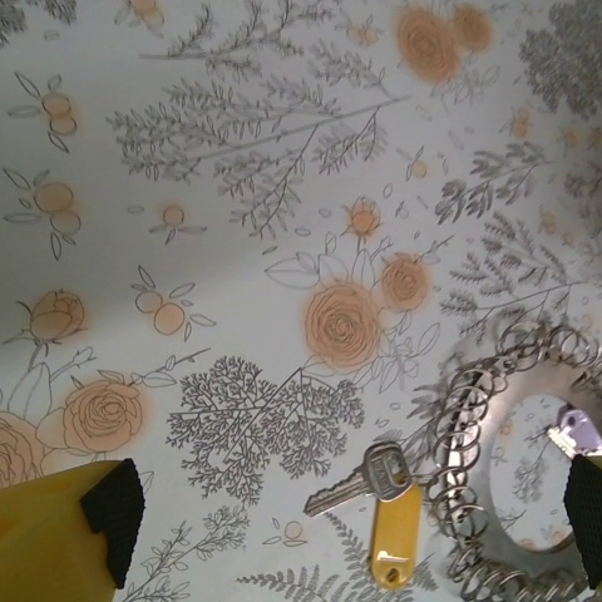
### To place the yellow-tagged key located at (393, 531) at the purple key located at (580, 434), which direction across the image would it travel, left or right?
right

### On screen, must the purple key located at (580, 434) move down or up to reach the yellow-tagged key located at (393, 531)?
down

